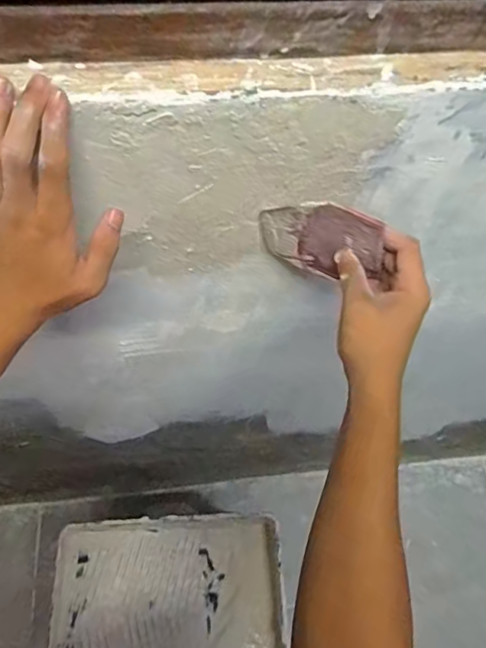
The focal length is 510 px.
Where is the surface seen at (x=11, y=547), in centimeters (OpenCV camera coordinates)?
(-56.3, 54.2, 122.8)

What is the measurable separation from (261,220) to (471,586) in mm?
1192

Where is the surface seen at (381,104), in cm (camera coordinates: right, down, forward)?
(9.3, -14.7, 33.9)

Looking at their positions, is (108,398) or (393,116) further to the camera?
(108,398)

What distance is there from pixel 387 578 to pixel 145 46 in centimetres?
39.2

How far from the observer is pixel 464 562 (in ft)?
4.097

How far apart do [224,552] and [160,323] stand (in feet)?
1.494

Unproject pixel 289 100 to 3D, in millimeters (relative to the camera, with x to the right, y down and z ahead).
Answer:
(31, -146, 330)

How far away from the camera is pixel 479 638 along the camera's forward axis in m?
1.163

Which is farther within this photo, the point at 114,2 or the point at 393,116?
the point at 393,116

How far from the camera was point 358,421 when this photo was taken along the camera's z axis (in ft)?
1.273

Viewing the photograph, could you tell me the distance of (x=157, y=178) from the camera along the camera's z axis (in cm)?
37.1

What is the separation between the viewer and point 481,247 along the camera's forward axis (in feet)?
1.670

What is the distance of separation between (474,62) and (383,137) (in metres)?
0.074

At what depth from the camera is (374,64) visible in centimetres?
34.1

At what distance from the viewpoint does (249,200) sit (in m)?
0.408

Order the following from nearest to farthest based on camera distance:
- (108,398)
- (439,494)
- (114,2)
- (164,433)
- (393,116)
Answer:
(114,2)
(393,116)
(108,398)
(164,433)
(439,494)

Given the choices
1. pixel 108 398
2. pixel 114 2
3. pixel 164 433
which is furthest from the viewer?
pixel 164 433

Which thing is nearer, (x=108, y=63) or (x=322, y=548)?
(x=108, y=63)

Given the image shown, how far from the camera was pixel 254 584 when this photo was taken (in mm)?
801

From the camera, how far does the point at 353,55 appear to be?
1.119ft

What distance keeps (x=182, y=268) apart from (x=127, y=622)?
1.962 ft

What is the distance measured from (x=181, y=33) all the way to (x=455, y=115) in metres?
0.195
